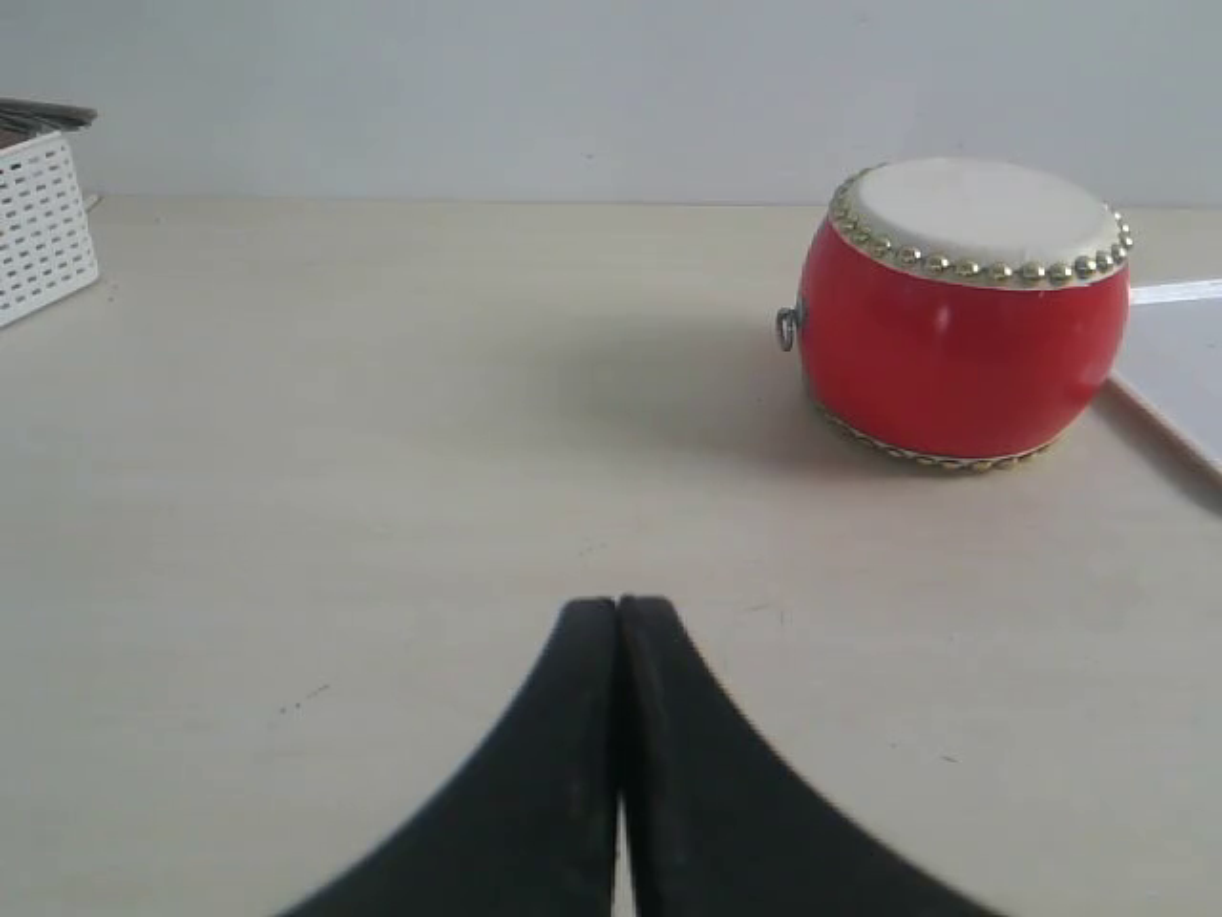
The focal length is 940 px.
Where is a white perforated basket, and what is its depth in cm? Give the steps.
Pixel: (48, 262)
Edges: (49, 134), (49, 302)
Size in the image = 302 − 134 = 168 px
Physical size ≈ 9.3 cm
Distance from the camera = focal length × physical size ÷ size in the image = 940 × 9.3 ÷ 168 = 52.0 cm
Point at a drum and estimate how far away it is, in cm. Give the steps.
Pixel: (957, 319)
Edges: (814, 240), (1104, 377)
Size in the image = √((1104 − 814)² + (377 − 240)²) = 321 px
Physical size ≈ 13.3 cm
Distance from the camera = focal length × physical size ÷ size in the image = 940 × 13.3 ÷ 321 = 38.9 cm
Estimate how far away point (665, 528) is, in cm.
39.2
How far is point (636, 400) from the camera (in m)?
0.469
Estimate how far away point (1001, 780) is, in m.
0.298
